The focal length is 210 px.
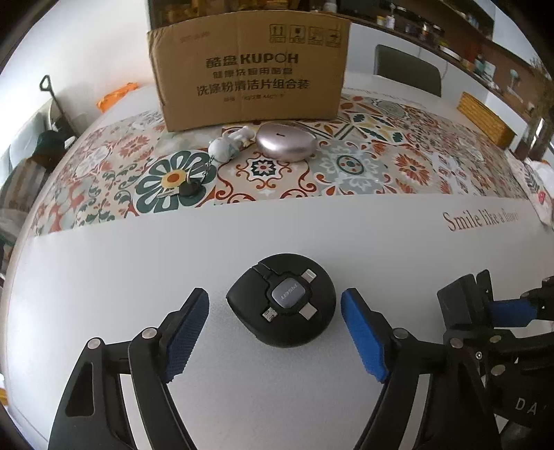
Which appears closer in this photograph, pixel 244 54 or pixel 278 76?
pixel 244 54

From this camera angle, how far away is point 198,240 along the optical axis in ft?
0.51

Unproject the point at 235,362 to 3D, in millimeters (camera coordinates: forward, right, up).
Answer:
(109, -23, -76)

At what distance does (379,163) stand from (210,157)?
0.622ft

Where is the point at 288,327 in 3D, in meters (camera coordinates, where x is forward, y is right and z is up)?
(0.098, 0.007, -0.046)

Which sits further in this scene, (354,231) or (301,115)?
(301,115)

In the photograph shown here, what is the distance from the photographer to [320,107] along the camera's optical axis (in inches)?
9.55

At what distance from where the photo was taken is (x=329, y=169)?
0.20m

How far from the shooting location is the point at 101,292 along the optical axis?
12.7 centimetres

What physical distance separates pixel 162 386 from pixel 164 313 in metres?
0.09

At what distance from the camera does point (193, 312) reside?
0.09m

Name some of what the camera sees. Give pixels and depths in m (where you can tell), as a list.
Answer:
- round black cable reel (281, 300)
- cardboard box (248, 65): 0.184 m

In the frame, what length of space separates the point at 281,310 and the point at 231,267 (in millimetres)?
56

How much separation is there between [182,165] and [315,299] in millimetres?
190

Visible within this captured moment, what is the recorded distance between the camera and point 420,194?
0.19 meters

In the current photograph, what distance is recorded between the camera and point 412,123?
299 mm

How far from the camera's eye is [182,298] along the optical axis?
13.0 cm

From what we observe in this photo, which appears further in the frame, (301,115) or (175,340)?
(301,115)
